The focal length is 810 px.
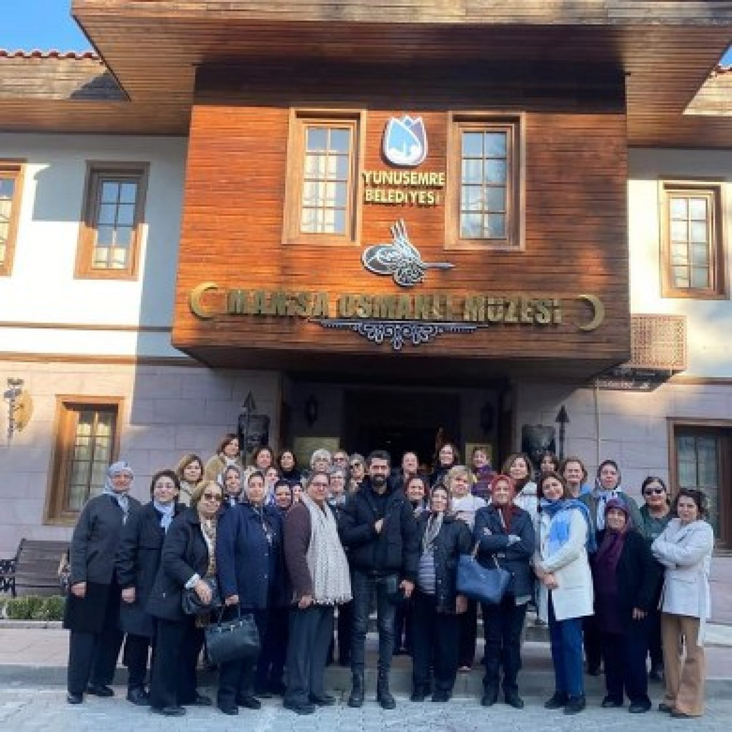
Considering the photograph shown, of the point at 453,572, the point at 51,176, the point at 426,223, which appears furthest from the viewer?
the point at 51,176

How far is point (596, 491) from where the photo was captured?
7344 mm

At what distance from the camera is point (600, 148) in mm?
10195

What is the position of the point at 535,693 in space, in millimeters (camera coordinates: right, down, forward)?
(1424, 2745, 6789)

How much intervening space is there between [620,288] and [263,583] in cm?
598

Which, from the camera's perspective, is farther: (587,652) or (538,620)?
(538,620)

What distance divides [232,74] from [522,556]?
24.3 ft

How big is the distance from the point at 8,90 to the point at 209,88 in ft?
10.5

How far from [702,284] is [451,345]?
4.54 m

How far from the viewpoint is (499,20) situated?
31.0ft

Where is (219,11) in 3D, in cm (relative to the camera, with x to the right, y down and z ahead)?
(-172, -416, 950)

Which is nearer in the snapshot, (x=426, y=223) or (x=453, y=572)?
(x=453, y=572)

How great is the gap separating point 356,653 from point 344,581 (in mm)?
597

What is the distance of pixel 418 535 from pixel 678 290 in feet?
23.9

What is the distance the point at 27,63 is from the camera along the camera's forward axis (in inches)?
460

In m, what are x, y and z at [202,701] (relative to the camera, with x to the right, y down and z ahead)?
(-1.27, 2.62, 6.30)

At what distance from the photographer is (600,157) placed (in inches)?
400

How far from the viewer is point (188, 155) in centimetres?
1042

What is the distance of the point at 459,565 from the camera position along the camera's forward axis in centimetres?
632

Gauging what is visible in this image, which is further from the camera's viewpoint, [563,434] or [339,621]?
[563,434]

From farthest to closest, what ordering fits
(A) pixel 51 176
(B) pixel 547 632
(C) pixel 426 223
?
1. (A) pixel 51 176
2. (C) pixel 426 223
3. (B) pixel 547 632

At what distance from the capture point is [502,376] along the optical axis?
38.2 ft

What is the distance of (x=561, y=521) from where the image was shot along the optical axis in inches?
253
